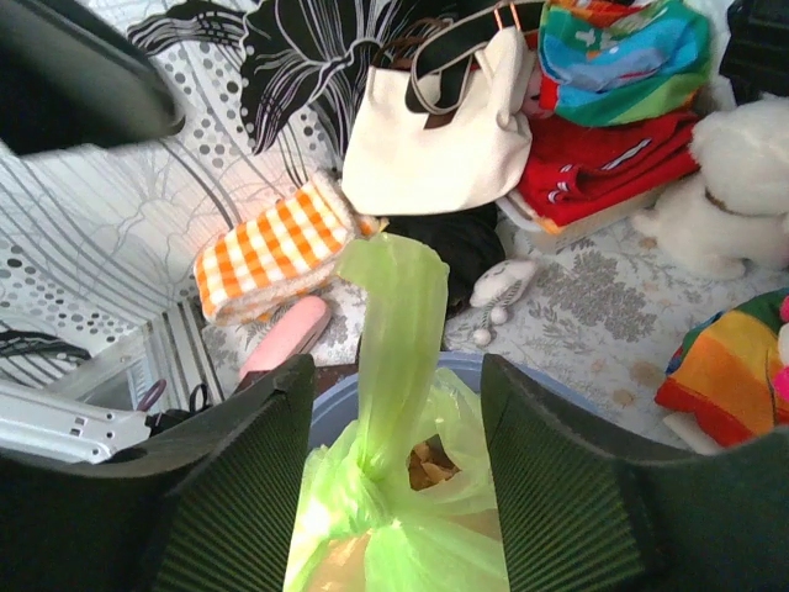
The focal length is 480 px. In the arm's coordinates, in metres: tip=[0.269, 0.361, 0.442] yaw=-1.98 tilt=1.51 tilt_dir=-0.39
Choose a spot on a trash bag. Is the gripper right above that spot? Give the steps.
Trash bag: pixel (367, 533)
Where the gripper would land: (407, 380)
Error right in the picture: about -0.023 m
Error up in the picture: about -0.040 m
Picture right, in the arm's axes = (cos(yaw), sin(yaw)) = (cos(-1.98), sin(-1.98)) = (-0.398, -0.917)
Picture up, in the arm's axes = (-sin(yaw), cos(yaw)) = (0.917, -0.398)
Move = error right * picture right + error up * picture up = -0.023 * (-0.398, -0.917) + (-0.040) * (0.917, -0.398) = (-0.028, 0.037) m
New position = tip + move = (0.269, 0.361) + (-0.028, 0.037) = (0.241, 0.398) m
Distance to move = sqrt((-0.028)^2 + 0.037^2) = 0.046 m
Lined up (within 0.02 m)? 0.046 >= 0.02, so no
